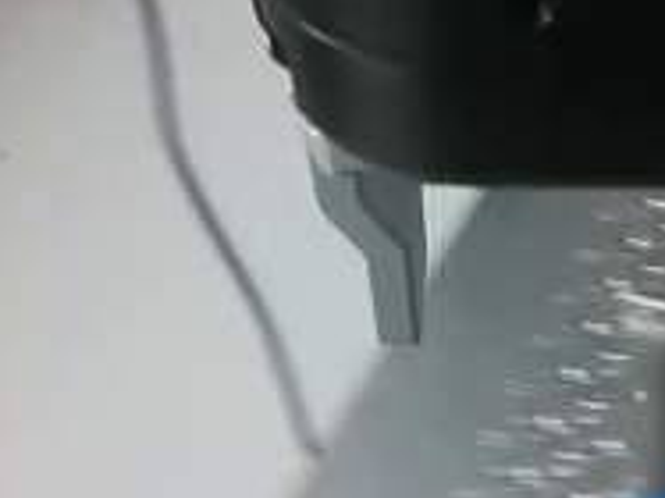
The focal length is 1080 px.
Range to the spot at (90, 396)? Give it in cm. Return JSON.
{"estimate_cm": 37.2}
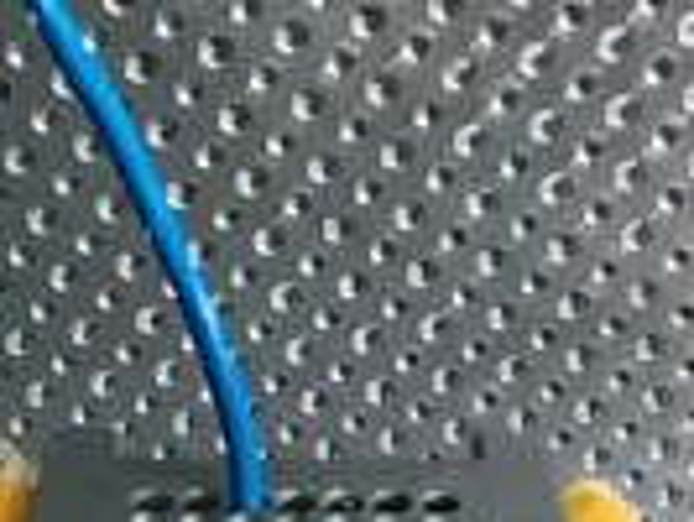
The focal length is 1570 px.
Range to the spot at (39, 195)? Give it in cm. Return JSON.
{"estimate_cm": 42.8}
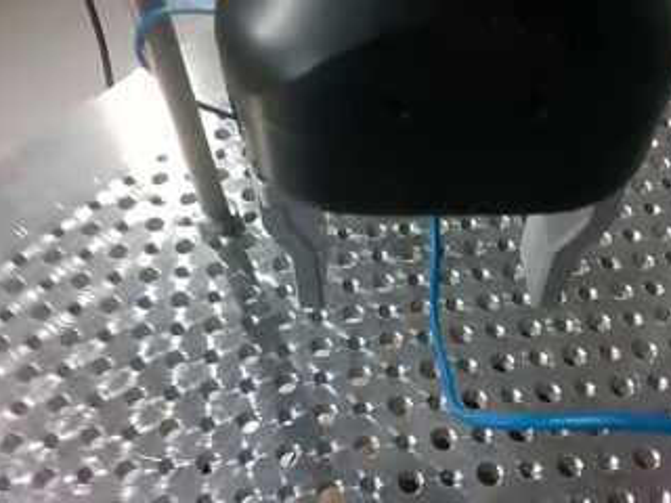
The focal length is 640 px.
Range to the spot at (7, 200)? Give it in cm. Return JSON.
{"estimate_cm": 31.1}
